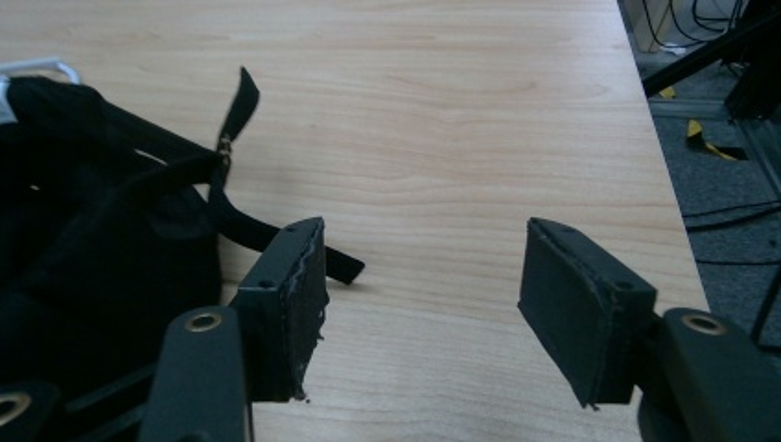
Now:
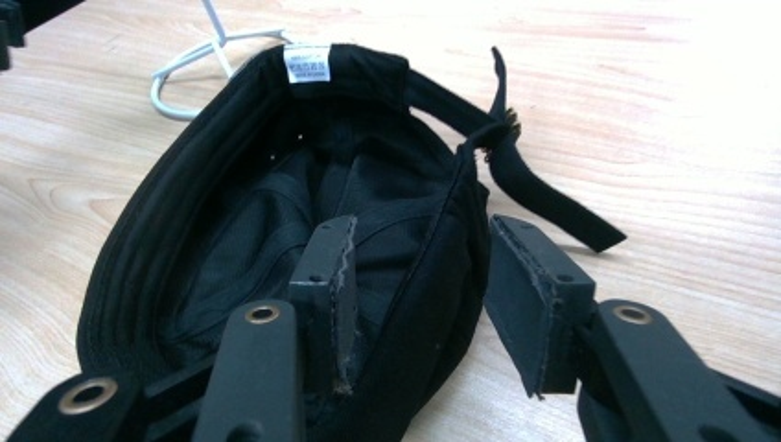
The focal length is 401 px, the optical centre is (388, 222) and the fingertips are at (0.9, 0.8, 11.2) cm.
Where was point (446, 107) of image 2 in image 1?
[152, 142]
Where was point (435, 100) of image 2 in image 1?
[139, 134]
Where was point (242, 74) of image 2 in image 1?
out of view
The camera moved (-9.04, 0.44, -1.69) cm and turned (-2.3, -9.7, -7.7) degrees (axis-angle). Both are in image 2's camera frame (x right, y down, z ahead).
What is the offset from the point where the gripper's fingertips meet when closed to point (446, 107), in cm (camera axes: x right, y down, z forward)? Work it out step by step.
Same point in image 1: (152, 142)
Lens distortion: small
Without the rotation = (152, 142) rotated by (2.3, 9.7, 7.7) degrees = (246, 107)
Shift in x = 246 - 446 = -200 px
Pixels from centre = 246 - 388 = -142 px
Depth = (focal length * move right - pixels from centre * move ahead) / shift = (401 * (-9.04) - (-142) * (-1.69)) / (-200) = (-3625.04 - 239.98) / (-200) = -3865.02 / (-200) = 19.3 cm
Right of the camera = (x - centre x) * depth / focal length = (446 - 388) * 19.3 / 401 = 2.8 cm
Down from the camera = (y - centre y) * depth / focal length = (107 - 222) * 19.3 / 401 = -5.5 cm
Offset = (right, down, depth) - fingertips = (2.8, -5.5, 19.3) - (0.9, 0.8, 11.2) = (1.9, -6.3, 8.1) cm
Is that point where the fingertips would close? no
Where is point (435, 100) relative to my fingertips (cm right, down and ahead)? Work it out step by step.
Same point in image 1: (139, 134)
Lens distortion: small
Without the rotation = (139, 134) rotated by (2.3, 9.7, 7.7) degrees = (236, 99)
Shift in x = 236 - 435 = -199 px
Pixels from centre = 236 - 388 = -152 px
Depth = (focal length * move right - pixels from centre * move ahead) / shift = (401 * (-9.04) - (-152) * (-1.69)) / (-199) = (-3625.04 - 256.88) / (-199) = -3881.92 / (-199) = 19.5 cm
Right of the camera = (x - centre x) * depth / focal length = (435 - 388) * 19.5 / 401 = 2.3 cm
Down from the camera = (y - centre y) * depth / focal length = (100 - 222) * 19.5 / 401 = -5.9 cm
Offset = (right, down, depth) - fingertips = (2.3, -5.9, 19.5) - (0.9, 0.8, 11.2) = (1.4, -6.7, 8.3) cm
Is that point where the fingertips would close? no
